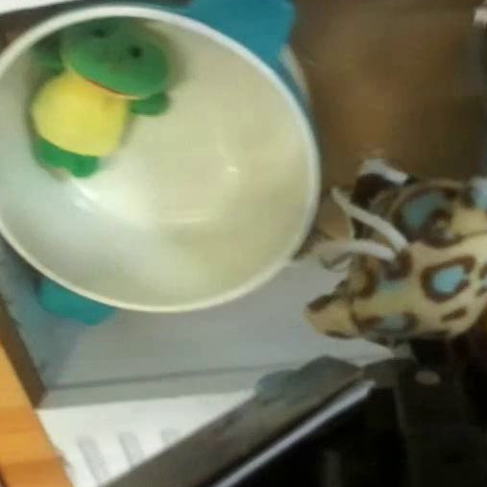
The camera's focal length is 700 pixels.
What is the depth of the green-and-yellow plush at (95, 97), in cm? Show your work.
Real span ≈ 4.9 cm
Edge pixels: (34, 97), (167, 97)
Span in the image = 167 - 34 = 133 px
Distance = focal length * real span / span in the image = 700 * 4.9 / 133 = 25.8 cm
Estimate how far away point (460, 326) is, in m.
0.152
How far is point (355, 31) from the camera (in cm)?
28.2
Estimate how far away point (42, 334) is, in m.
0.291
